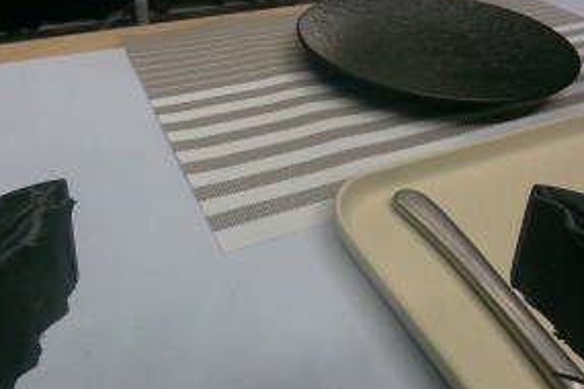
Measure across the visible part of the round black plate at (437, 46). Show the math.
Real span ≈ 20.0 cm
Edge pixels: (298, 31), (581, 66)
Span in pixels = √((581 − 298)² + (66 − 31)²) = 285 px
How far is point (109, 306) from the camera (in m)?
0.182
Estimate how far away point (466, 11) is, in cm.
40.1
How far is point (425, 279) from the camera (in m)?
0.190
